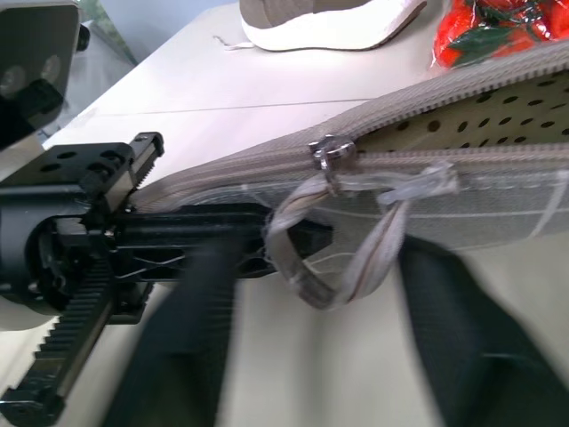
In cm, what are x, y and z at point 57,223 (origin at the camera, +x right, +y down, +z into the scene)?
(-6.6, 0.3, 10.4)

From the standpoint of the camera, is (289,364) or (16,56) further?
(289,364)

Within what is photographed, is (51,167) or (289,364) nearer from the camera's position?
(51,167)

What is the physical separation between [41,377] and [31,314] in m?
0.03

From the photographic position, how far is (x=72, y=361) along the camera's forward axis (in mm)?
96

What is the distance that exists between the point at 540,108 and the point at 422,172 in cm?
3.8

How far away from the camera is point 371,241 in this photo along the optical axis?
0.08 m

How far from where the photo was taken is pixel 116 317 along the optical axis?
12.4 cm

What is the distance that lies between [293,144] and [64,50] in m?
0.09

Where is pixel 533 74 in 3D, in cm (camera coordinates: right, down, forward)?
(5.2, -2.8, 7.1)

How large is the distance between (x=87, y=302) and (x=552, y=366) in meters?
0.12

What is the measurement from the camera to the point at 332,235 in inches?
4.59

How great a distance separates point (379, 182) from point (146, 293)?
0.317 feet

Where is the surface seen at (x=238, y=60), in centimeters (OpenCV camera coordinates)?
(-5.5, -20.2, 46.3)

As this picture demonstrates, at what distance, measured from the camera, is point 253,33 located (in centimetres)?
42.4

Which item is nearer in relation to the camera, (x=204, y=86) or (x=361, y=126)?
(x=361, y=126)

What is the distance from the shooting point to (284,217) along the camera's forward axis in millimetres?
94

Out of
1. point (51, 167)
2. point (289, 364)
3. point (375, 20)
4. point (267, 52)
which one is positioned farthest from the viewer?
point (267, 52)

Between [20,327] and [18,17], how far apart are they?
97mm

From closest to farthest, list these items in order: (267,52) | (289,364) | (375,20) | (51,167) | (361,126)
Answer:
(361,126)
(51,167)
(289,364)
(375,20)
(267,52)

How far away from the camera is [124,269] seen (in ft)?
0.39

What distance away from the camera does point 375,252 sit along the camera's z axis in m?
0.08

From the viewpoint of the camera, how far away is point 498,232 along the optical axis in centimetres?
10.8
